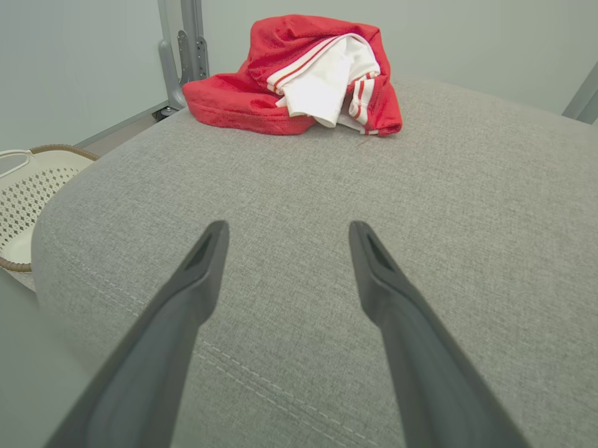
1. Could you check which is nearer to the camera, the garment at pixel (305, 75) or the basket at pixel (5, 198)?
garment
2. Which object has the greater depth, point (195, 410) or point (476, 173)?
point (476, 173)
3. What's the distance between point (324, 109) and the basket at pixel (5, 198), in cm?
59.7
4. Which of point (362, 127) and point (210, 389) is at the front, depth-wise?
point (210, 389)
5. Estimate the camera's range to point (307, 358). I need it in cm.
16.5
